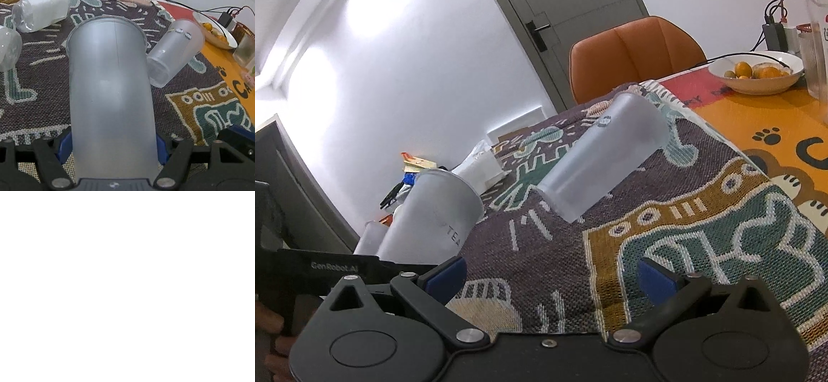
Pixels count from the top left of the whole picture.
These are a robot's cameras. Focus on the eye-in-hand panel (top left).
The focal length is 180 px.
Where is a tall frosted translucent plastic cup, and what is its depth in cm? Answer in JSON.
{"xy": [111, 81], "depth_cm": 12.2}
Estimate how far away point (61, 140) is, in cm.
10.3
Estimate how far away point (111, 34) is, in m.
0.141
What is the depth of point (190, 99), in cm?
29.5
